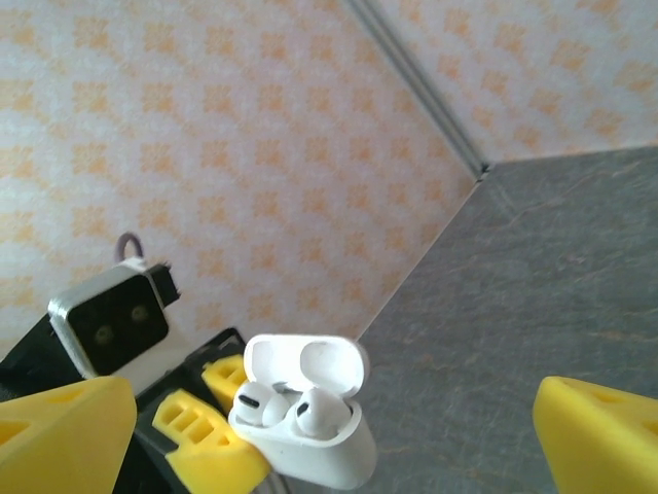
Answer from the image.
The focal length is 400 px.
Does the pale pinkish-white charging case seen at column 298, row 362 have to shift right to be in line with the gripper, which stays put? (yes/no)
yes
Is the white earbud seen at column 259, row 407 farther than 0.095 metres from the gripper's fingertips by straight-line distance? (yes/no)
no
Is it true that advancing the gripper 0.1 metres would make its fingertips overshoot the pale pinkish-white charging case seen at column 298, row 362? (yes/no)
yes
